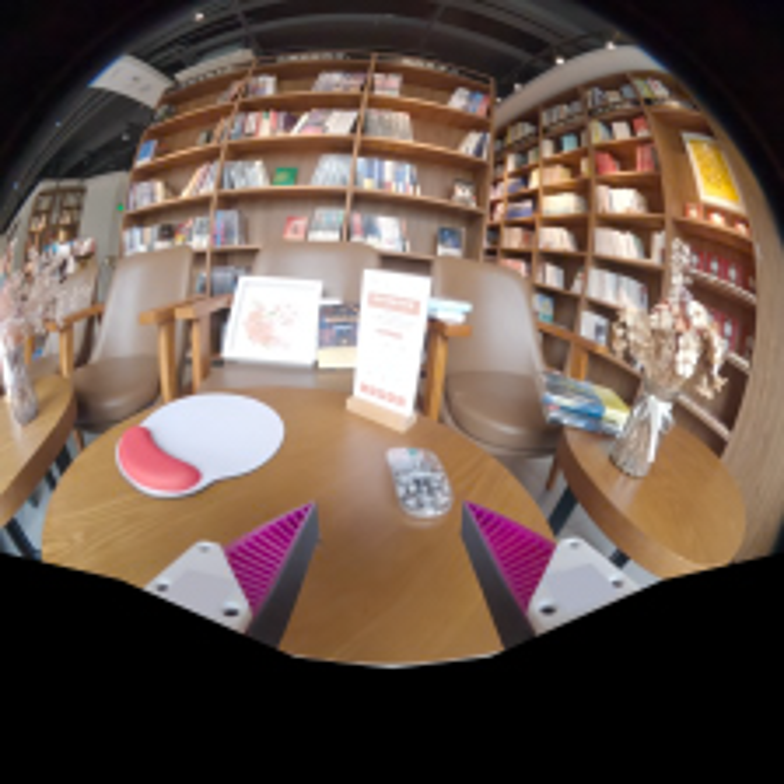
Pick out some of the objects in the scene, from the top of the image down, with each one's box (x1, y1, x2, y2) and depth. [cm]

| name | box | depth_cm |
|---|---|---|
| book | [270, 168, 298, 186] | 158.7 |
| book | [284, 217, 308, 242] | 181.3 |
| book | [438, 228, 466, 259] | 188.9 |
| brown leather chair | [178, 242, 382, 396] | 100.0 |
| brown leather chair | [434, 259, 560, 462] | 104.9 |
| white sign | [354, 270, 430, 416] | 40.8 |
| white framed picture | [224, 276, 322, 364] | 91.9 |
| book | [315, 304, 360, 368] | 94.4 |
| book | [542, 371, 630, 427] | 54.8 |
| glass vase | [609, 378, 679, 476] | 34.4 |
| wooden sign holder | [346, 396, 416, 434] | 47.4 |

